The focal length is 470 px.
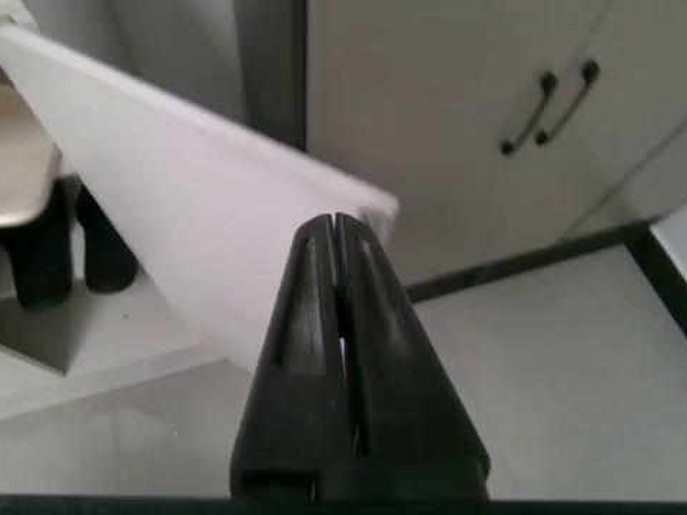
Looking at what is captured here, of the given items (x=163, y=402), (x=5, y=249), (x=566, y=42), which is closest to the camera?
(x=566, y=42)

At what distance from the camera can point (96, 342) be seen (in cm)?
84.1

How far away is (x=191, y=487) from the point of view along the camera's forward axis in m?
0.868

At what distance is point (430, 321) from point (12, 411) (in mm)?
900

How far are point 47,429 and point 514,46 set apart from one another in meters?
1.033

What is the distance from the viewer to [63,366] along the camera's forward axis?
817 mm

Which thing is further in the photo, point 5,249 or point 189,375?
point 189,375

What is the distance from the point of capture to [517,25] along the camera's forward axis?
1.286 ft

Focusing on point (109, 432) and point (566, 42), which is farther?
point (109, 432)

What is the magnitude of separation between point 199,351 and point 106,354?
6.88 inches

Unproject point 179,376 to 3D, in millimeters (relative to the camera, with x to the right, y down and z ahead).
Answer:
(-346, 251, 957)

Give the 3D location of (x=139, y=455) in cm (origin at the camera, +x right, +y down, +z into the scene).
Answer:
(-40.6, 39.5, 89.4)

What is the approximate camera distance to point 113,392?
3.020 ft

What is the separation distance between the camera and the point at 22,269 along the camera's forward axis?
2.149 ft

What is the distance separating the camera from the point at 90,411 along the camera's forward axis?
90.9cm

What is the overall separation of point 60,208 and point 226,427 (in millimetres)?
524

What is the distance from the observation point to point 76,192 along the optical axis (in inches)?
27.37

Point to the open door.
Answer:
[161,186]
